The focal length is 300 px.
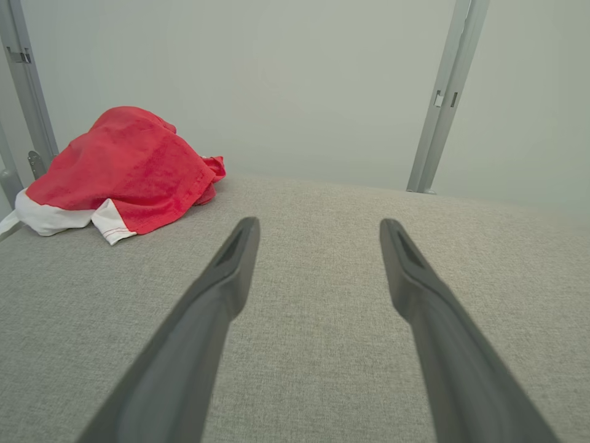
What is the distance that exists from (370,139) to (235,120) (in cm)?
34.4

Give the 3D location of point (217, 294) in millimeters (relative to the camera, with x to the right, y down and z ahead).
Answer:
(-19, 18, 76)

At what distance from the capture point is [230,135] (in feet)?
2.527

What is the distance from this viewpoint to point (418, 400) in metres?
0.202

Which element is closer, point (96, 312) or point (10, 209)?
point (96, 312)

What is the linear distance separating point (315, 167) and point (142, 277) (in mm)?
585

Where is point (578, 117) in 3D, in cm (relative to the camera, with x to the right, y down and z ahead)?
(69.5, -25.6, 67.2)

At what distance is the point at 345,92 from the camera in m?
0.693

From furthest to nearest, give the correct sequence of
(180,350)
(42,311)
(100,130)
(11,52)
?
(11,52)
(100,130)
(42,311)
(180,350)

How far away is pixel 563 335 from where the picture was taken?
0.246 meters

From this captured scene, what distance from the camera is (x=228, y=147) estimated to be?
0.789 metres

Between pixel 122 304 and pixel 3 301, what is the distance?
10.3cm

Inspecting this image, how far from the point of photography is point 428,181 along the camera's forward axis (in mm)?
799

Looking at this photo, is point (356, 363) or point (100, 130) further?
point (100, 130)

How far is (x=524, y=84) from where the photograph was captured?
0.653 meters

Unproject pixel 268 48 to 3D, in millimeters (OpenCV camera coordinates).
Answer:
(-58, -389, 658)

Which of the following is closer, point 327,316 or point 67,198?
point 327,316

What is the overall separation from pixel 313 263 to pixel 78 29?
78.6cm

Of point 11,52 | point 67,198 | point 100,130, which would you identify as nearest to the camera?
point 67,198

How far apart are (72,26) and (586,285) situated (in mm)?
1031

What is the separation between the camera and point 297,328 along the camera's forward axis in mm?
244

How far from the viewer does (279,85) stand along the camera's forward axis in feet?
2.291

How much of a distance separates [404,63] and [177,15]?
510 mm
